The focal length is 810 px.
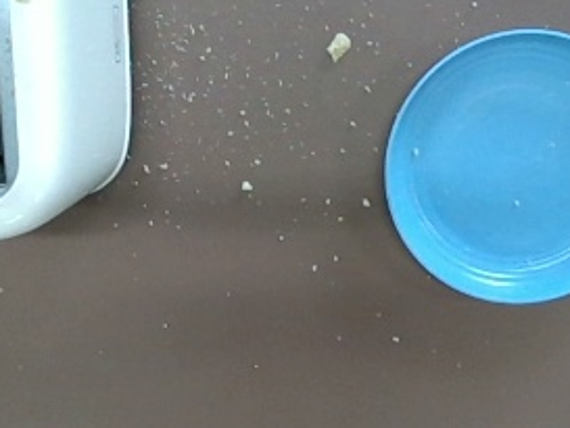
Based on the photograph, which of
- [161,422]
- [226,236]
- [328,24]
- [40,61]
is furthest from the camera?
[161,422]

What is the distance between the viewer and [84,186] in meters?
0.507

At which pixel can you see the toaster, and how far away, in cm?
(55, 21), 42.9 cm

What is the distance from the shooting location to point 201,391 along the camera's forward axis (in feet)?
2.107

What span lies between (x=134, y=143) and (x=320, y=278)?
171 millimetres

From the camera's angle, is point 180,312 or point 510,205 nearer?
point 510,205

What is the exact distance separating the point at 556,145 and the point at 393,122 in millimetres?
119

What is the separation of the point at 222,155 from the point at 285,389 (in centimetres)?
18.9

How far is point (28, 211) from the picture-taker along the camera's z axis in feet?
1.463

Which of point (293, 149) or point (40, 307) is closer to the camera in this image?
point (293, 149)

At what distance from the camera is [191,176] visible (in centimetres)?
60.0

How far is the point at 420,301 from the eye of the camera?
2.020 feet

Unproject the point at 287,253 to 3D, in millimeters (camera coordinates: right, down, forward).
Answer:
(2, 29, 612)

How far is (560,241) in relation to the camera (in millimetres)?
593

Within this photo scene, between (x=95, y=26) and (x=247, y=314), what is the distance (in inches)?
9.84

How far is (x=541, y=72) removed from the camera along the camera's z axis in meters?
0.559

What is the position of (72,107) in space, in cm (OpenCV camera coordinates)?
(-11.7, -5.9, 45.1)

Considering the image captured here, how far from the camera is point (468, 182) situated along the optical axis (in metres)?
0.585
